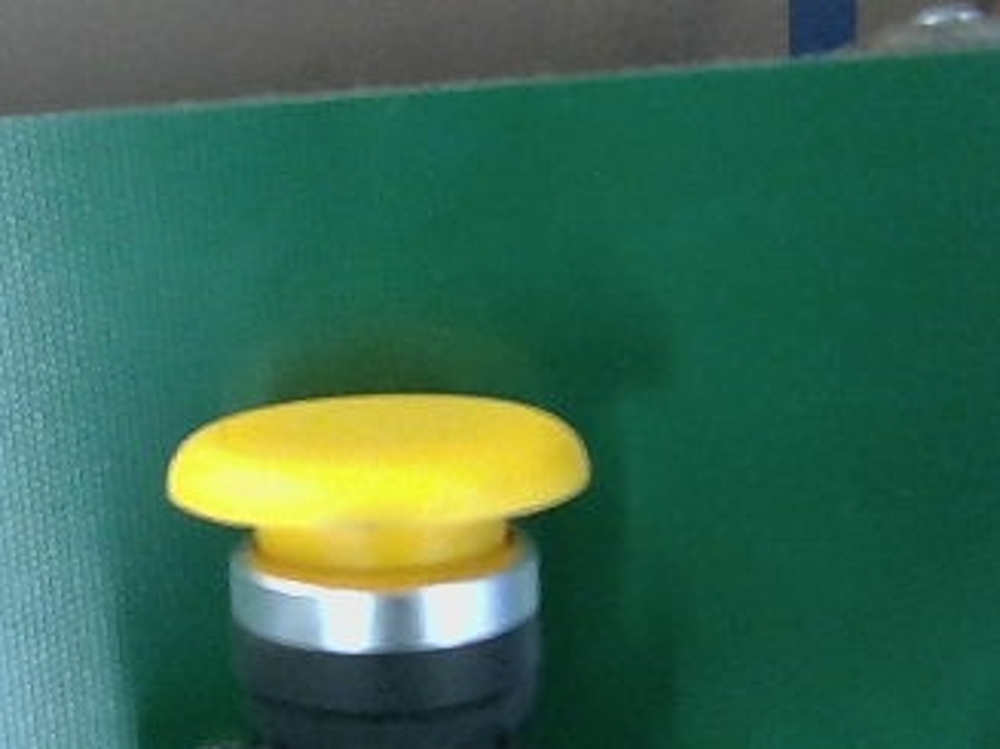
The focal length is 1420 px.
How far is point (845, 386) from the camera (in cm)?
15.5
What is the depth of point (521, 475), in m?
0.137
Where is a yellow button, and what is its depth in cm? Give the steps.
Position in the image: (356, 484)
Edges: (169, 489), (579, 489)
Span in pixels = 579 - 169 = 410 px
Physical span ~ 4.1 cm
Distance from the camera = focal length * physical span / span in pixels = 1420 * 4.1 / 410 = 14.2 cm
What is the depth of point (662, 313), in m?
0.154
